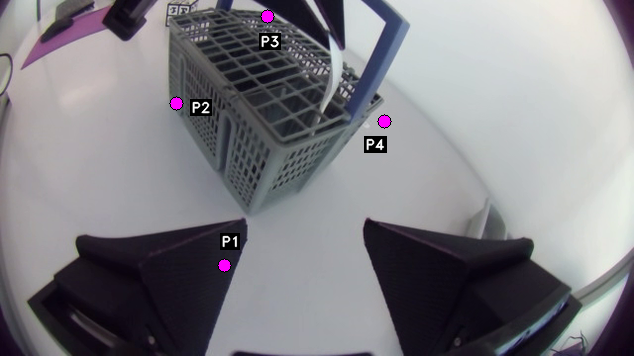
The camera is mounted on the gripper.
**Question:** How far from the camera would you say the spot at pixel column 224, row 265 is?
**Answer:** 3.3 inches.

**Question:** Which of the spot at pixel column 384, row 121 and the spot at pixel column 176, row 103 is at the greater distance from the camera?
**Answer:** The spot at pixel column 384, row 121.

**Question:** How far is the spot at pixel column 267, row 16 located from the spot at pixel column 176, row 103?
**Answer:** 6.8 inches.

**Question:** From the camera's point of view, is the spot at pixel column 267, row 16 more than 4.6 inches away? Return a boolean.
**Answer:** True

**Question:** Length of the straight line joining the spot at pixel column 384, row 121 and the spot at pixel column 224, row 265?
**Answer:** 16.8 inches.

